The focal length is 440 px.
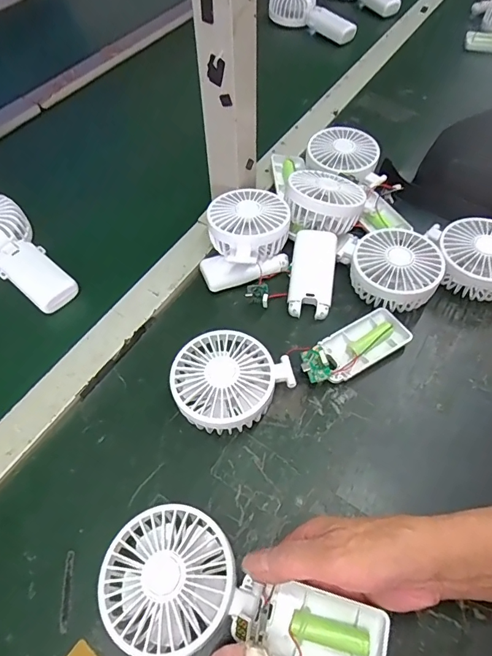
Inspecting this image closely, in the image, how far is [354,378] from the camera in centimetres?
40.5

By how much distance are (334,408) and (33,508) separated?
264mm

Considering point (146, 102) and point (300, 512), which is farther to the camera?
point (146, 102)

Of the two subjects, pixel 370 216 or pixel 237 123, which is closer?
pixel 237 123

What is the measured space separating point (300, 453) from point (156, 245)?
14.68 inches

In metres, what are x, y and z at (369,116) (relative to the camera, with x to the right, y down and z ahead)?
(0.181, -0.310, 0.638)

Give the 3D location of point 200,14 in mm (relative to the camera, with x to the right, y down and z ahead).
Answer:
(-38, -262, 365)

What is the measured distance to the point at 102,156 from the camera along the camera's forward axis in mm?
608

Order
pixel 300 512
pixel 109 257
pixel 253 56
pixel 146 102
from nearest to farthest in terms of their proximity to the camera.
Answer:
pixel 300 512
pixel 253 56
pixel 146 102
pixel 109 257

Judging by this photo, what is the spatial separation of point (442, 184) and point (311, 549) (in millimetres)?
450

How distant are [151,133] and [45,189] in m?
0.210

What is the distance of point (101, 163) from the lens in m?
0.611

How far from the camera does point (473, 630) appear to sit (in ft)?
0.971

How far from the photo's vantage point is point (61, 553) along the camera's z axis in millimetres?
333

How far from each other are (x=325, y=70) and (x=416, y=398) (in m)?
0.712

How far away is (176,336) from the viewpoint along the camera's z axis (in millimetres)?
443

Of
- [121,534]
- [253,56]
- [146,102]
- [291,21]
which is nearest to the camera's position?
[121,534]

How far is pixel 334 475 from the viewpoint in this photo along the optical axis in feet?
1.177

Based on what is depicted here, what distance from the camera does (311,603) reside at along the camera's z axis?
29.3 cm

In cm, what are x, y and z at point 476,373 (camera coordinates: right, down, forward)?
(21.3, 4.2, 40.4)

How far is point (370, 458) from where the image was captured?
366mm

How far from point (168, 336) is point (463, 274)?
29.7cm

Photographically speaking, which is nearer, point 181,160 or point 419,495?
point 419,495
